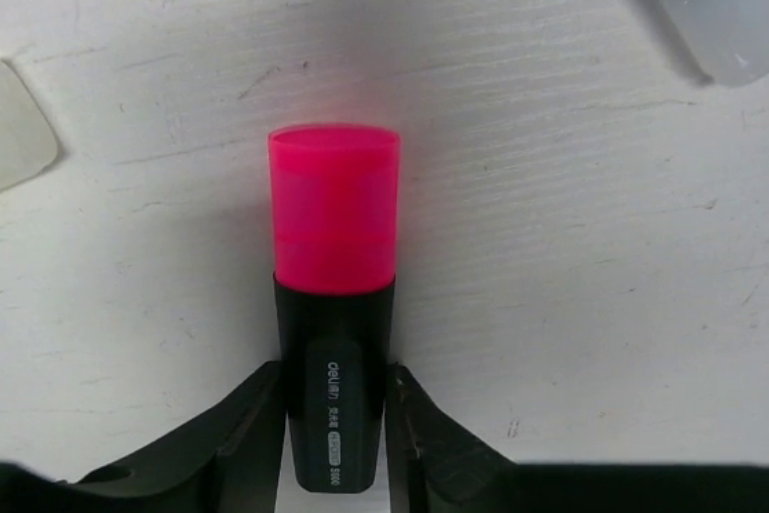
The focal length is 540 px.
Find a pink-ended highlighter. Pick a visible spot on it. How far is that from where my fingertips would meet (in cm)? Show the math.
Where the fingertips would meet: pixel (335, 375), depth ≈ 14.9 cm
Pink-ended highlighter: pixel (332, 171), depth ≈ 10.4 cm
Forward = object depth - fingertip depth = 10.4 - 14.9 = -4.5 cm
Right of the fingertips ≈ 0.1 cm
Down from the fingertips ≈ -4.4 cm
Straight-line distance = √(forward² + right² + down²) = √((-4.5)² + 0.1² + (-4.4)²) = 6.3 cm
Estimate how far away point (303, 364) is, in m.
0.133
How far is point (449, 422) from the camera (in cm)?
10.0
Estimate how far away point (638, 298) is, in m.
0.137
